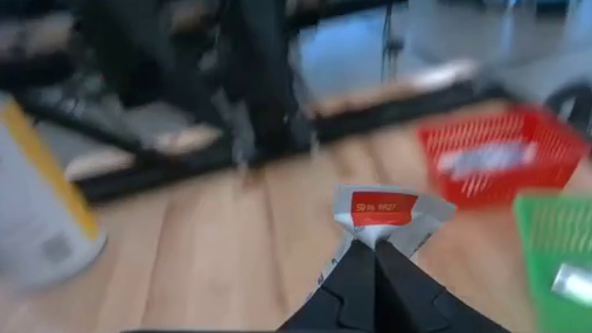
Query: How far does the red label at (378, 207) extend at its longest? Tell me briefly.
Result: Around 1.8 centimeters long.
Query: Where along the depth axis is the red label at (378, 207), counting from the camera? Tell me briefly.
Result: 11.0 centimeters, roughly.
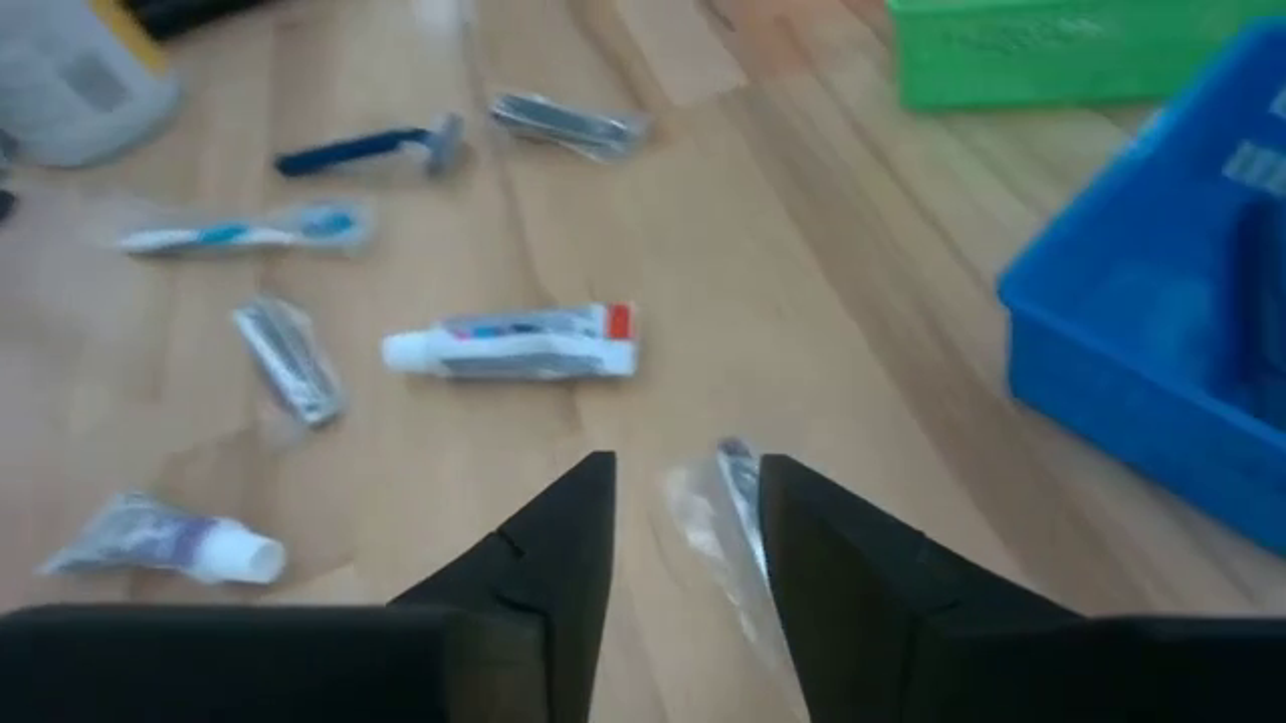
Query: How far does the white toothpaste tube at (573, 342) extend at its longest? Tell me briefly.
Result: Around 10.1 centimeters long.
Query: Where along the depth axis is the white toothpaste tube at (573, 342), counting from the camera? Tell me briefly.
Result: 24.9 centimeters, roughly.
